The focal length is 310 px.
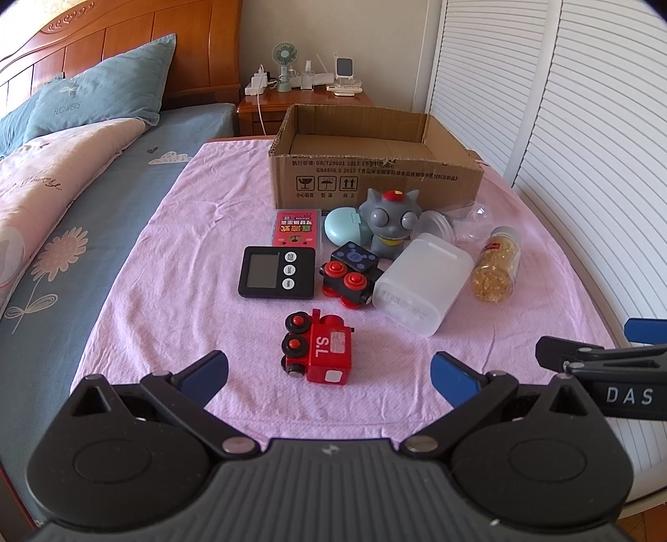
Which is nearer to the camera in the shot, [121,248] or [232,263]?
[232,263]

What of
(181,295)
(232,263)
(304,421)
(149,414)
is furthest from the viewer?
(232,263)

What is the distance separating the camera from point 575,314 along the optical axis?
0.270 meters

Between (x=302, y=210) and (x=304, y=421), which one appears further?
(x=302, y=210)

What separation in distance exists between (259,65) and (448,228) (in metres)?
1.238

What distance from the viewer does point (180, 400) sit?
7.6 centimetres

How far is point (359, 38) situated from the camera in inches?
41.20

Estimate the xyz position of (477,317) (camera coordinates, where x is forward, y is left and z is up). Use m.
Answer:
(0.272, -0.140, -0.036)

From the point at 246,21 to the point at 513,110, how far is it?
109.0 centimetres

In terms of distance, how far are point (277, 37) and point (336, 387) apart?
1.373 m

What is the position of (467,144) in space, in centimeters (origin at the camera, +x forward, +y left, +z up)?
(97.0, -49.7, 49.1)

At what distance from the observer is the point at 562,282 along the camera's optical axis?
0.305 metres

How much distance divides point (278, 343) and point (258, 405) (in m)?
0.056

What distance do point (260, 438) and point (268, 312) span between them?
11.2 centimetres

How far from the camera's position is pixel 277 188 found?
0.337m

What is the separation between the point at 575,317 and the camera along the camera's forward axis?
26.7cm

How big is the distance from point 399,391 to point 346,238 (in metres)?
0.165

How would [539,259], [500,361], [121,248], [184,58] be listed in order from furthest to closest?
[184,58]
[121,248]
[539,259]
[500,361]

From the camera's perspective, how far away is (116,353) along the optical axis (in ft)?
0.728

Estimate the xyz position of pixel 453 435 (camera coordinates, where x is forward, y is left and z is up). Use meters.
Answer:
(0.062, -0.029, -0.036)

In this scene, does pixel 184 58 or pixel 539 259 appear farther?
pixel 184 58

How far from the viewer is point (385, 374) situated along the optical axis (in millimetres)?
229

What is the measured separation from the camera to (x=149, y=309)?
26.0 centimetres
